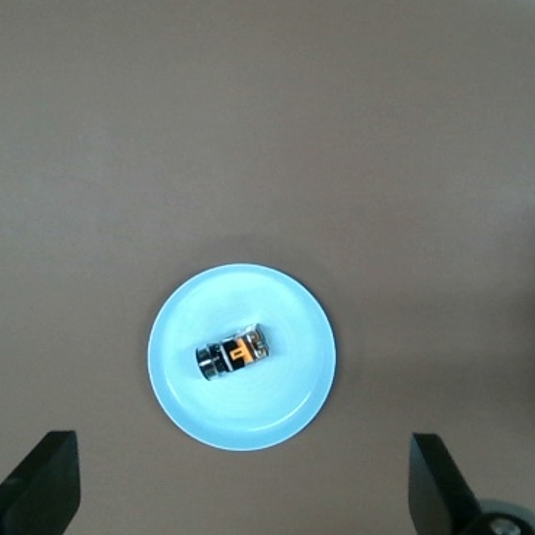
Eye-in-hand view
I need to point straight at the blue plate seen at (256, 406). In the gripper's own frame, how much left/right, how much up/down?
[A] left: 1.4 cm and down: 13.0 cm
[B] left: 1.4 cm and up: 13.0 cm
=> A
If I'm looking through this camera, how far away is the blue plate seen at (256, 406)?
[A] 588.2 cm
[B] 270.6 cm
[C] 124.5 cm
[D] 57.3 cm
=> D
